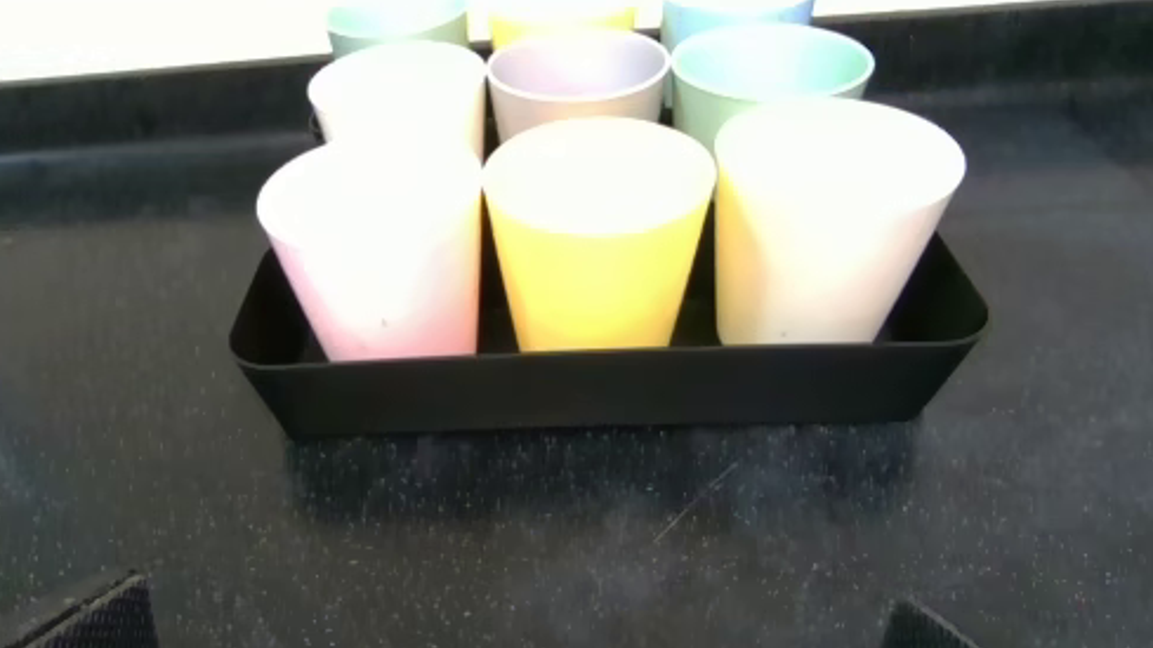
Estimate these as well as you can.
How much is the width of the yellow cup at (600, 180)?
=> 2.6 inches.
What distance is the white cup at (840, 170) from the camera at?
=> 10.6 inches.
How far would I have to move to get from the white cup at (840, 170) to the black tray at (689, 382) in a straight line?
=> 3.7 inches.
